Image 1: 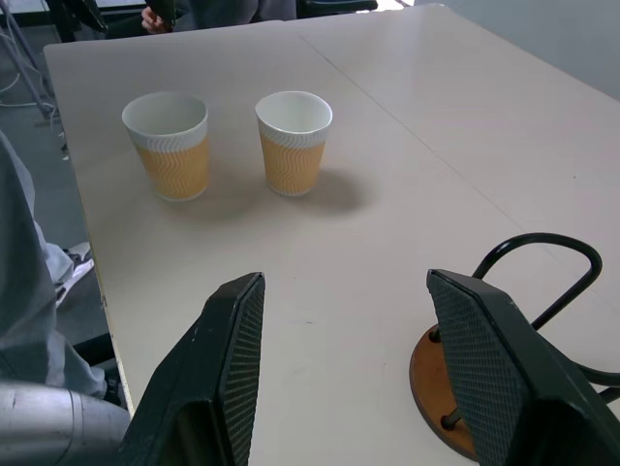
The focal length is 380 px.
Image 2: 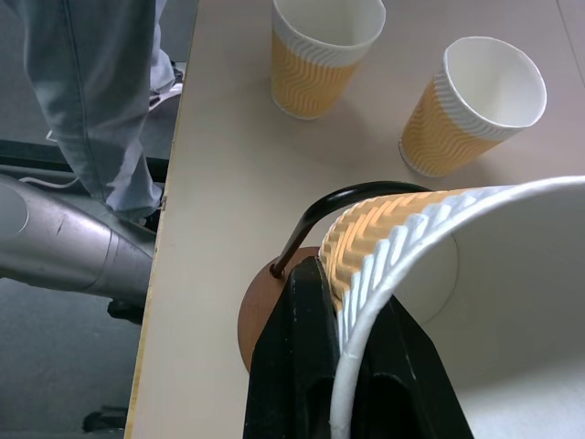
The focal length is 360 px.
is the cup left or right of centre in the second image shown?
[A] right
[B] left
[A] right
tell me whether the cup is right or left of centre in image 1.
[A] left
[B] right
[A] left
